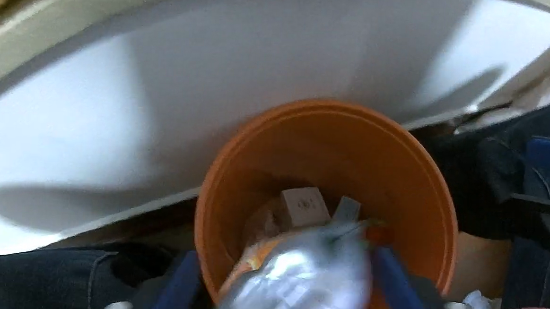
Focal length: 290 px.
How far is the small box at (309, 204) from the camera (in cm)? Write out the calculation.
True size ≈ 5.9 cm
Edges: (287, 212), (324, 200)
Size in the image = √((324 − 287)² + (212 − 200)²) = 39 px
Distance from the camera = focal length × true size ÷ size in the image = 290 × 5.9 ÷ 39 = 43.9 cm
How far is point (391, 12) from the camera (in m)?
0.162
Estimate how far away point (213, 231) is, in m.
0.239
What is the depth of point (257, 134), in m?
0.253
